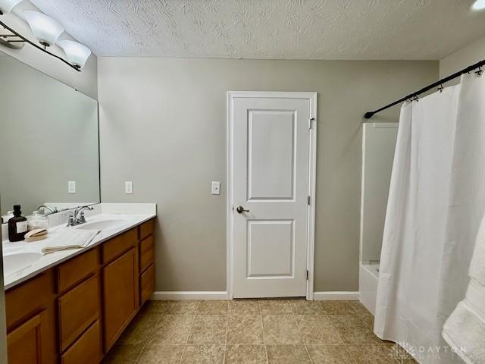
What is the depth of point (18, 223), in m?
1.336
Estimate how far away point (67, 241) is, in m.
1.292
